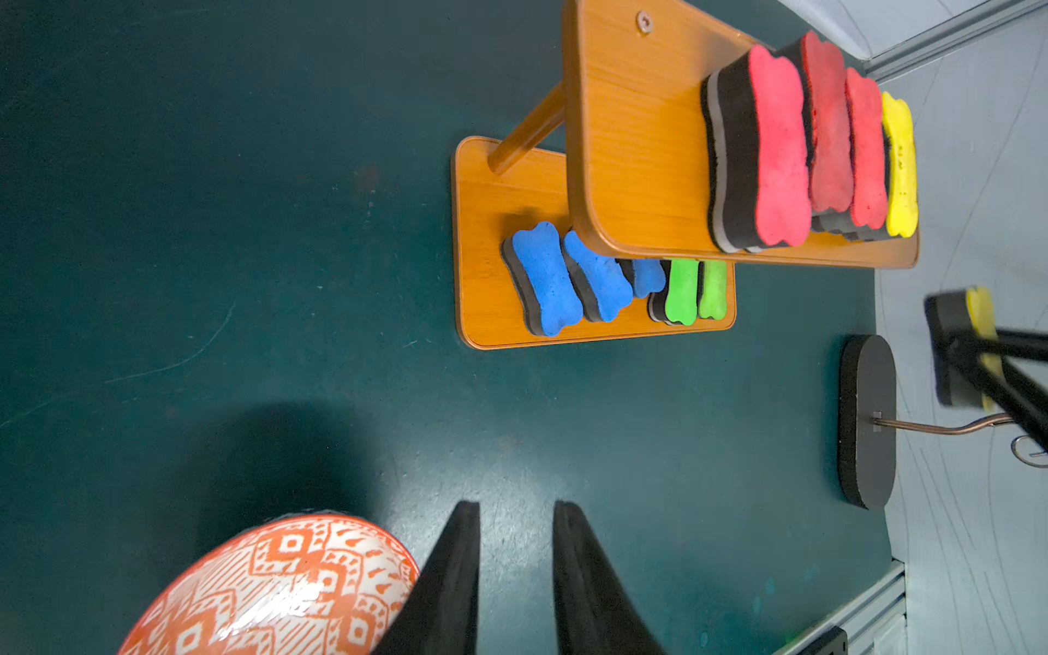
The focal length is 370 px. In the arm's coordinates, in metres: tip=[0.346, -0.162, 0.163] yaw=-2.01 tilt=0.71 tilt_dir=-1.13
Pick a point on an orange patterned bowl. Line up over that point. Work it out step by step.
Orange patterned bowl: pixel (307, 585)
Spot straight below the gripper: (403, 418)
Error right in the picture: about -0.049 m
Error up in the picture: about -0.076 m
Picture right, in the arm's axes = (cos(yaw), sin(yaw)) = (cos(-2.01), sin(-2.01)) = (-0.425, -0.905)
Picture up, in the arm's axes = (-sin(yaw), cos(yaw)) = (0.905, -0.425)
Move = error right * picture right + error up * picture up = -0.049 * (-0.425, -0.905) + (-0.076) * (0.905, -0.425) = (-0.048, 0.077) m
New position = tip + move = (0.346, -0.162) + (-0.048, 0.077) = (0.298, -0.085) m
Distance to move = sqrt((-0.048)^2 + 0.077^2) = 0.091 m
Lined up before the move (within 0.02 m)? 0.091 >= 0.02, so no
